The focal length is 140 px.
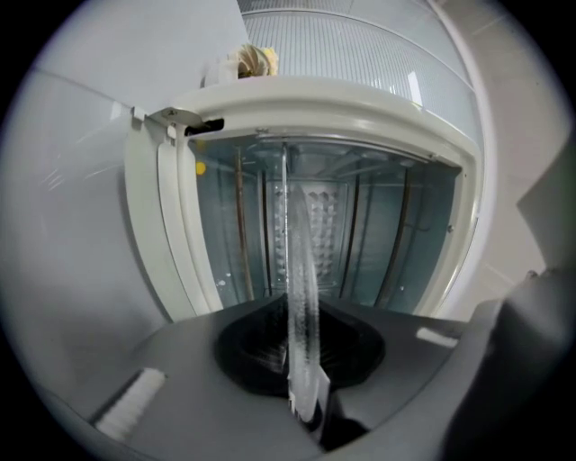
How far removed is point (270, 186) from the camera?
28.3 centimetres

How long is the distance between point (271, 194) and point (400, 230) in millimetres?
245

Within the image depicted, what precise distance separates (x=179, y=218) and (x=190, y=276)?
0.126 ft

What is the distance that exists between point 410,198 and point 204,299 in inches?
8.68

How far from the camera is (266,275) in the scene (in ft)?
1.062

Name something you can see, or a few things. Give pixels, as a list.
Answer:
- tray (298, 261)
- thin rod (284, 188)

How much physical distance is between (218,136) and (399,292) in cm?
23.7

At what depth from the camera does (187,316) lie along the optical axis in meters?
0.067

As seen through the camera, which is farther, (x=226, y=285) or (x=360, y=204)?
(x=360, y=204)

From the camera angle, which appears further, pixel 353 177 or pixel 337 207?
pixel 337 207

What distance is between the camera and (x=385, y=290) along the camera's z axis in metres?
0.161

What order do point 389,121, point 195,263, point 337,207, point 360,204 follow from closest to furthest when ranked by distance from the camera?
point 389,121
point 195,263
point 360,204
point 337,207

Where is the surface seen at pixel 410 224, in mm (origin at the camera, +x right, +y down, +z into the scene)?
(137, -5, 124)

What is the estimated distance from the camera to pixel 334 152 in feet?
0.317

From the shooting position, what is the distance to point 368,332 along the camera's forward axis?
0.052 meters

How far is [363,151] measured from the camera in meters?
0.085

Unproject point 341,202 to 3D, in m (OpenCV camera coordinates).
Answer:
(0.120, -0.063, 0.303)

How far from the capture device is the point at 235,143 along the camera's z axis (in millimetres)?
90
